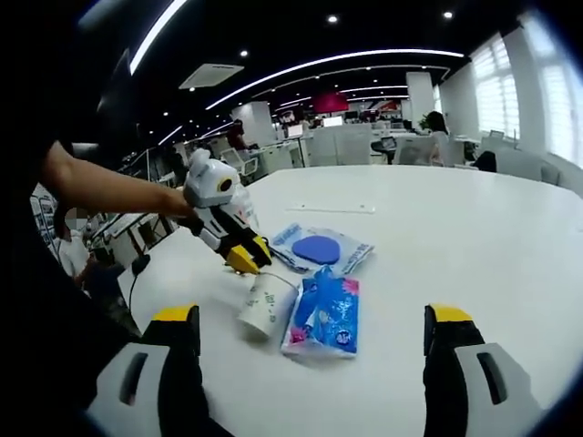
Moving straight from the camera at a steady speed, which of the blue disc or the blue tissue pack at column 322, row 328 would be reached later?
The blue disc
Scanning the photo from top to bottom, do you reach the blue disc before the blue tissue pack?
Yes
